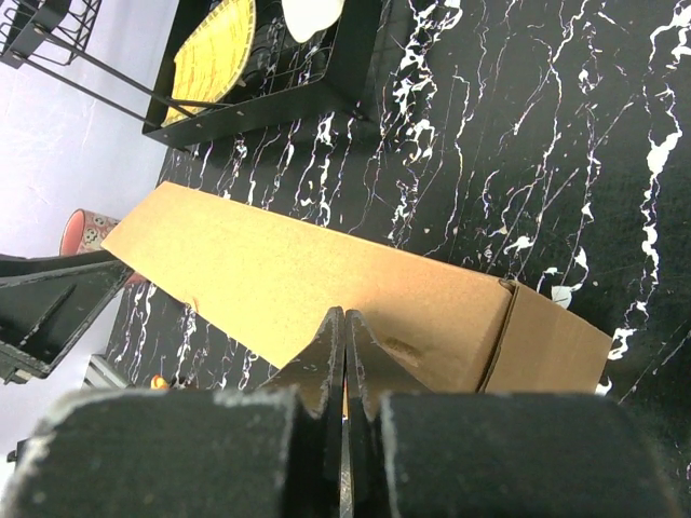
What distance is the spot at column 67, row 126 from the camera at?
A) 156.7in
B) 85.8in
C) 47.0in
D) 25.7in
D) 25.7in
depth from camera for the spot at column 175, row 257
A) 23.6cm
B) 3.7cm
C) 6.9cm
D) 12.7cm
A) 23.6cm
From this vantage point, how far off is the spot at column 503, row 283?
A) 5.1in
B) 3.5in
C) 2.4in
A) 5.1in
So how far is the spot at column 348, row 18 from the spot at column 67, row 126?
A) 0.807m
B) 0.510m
B) 0.510m
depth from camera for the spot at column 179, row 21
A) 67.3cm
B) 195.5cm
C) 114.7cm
A) 67.3cm
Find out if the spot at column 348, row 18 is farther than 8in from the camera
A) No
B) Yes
B) Yes
